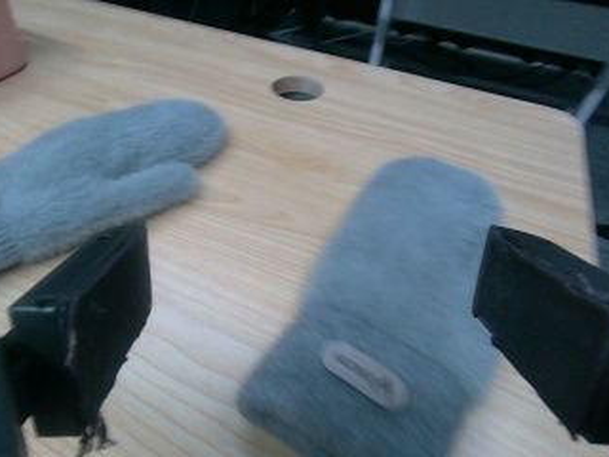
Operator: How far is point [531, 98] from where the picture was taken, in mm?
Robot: 1650 mm
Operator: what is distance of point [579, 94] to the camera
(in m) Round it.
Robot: 1.69 m
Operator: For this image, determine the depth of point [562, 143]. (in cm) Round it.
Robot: 36 cm
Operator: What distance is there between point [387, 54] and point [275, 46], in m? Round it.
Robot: 1.57 m
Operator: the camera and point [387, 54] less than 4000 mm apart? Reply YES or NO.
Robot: YES
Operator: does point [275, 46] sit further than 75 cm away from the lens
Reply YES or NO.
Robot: NO
